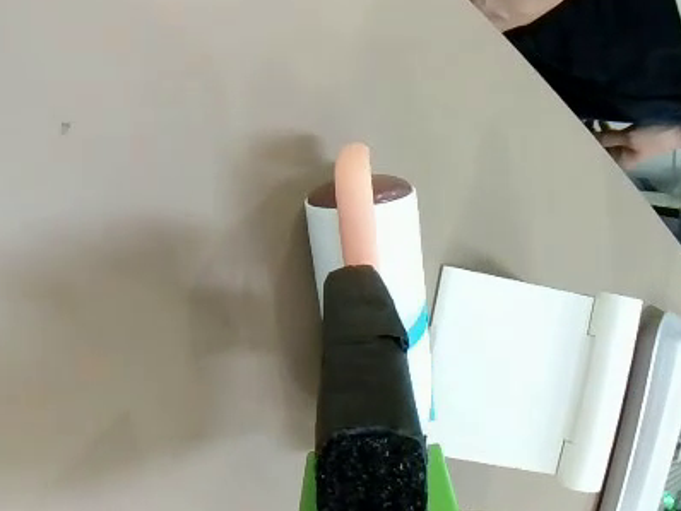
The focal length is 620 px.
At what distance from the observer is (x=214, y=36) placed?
0.686 feet

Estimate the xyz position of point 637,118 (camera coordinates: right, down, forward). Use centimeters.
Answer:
(31.4, -15.4, 60.2)

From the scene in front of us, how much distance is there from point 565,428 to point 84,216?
263mm

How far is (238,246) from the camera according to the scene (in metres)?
0.228

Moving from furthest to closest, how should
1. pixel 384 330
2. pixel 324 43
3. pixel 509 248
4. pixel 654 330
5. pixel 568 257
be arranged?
pixel 654 330, pixel 568 257, pixel 509 248, pixel 324 43, pixel 384 330

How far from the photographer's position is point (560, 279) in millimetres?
451

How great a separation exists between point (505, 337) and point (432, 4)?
7.07 inches

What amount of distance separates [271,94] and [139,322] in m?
0.098

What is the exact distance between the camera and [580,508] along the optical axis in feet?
1.936

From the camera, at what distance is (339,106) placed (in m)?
0.259

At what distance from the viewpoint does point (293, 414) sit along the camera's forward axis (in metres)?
0.258

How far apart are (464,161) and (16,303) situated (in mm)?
242

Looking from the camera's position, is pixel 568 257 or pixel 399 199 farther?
pixel 568 257

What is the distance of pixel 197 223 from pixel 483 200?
0.193 m

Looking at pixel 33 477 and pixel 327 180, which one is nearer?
pixel 33 477

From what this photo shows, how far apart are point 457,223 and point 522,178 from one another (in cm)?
8.2

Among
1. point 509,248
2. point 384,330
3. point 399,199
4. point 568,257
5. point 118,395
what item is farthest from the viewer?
point 568,257

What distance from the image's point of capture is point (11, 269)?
166mm

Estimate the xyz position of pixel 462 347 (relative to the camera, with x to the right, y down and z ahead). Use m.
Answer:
(0.066, 0.049, 0.323)

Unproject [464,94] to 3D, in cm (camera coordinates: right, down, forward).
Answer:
(6.7, -8.9, 32.7)

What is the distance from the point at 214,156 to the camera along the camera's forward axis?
8.49 inches

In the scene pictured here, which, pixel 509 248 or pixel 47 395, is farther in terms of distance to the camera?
pixel 509 248

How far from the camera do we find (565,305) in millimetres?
320
